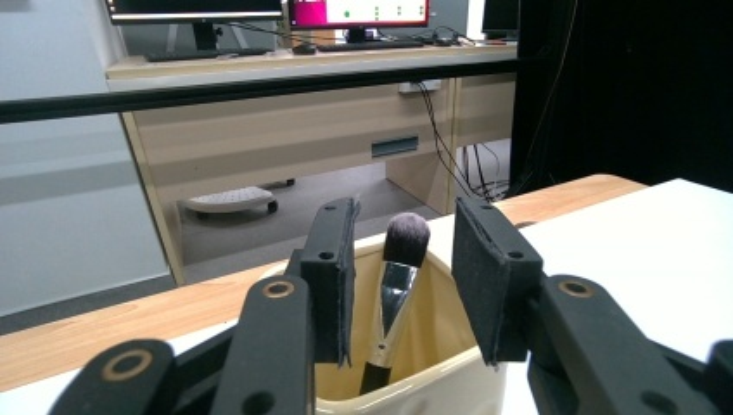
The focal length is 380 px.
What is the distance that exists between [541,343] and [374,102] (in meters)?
1.42

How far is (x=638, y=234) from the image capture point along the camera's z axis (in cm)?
38.3

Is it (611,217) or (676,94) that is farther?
(676,94)

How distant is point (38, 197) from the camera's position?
3.517ft

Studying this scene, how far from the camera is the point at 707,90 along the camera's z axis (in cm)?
106.5

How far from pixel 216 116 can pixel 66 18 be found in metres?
0.43

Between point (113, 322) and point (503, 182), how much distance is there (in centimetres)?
191.4

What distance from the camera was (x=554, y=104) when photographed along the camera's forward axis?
1.34 metres

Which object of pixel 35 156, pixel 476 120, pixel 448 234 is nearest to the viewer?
pixel 448 234

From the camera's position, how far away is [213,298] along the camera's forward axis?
339 millimetres

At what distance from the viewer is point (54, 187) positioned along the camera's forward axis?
1077 millimetres

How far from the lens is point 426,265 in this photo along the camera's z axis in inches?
6.78

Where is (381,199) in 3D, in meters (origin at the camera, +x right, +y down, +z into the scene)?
(0.074, -0.038, 2.013)

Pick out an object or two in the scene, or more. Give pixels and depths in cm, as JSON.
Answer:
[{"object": "makeup brush", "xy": [395, 286], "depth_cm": 16.7}]

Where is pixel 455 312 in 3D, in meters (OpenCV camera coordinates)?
(0.037, 0.045, 0.159)

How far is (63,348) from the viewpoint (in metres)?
0.29

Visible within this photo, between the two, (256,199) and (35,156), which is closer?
(35,156)

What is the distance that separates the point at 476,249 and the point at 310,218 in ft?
5.81
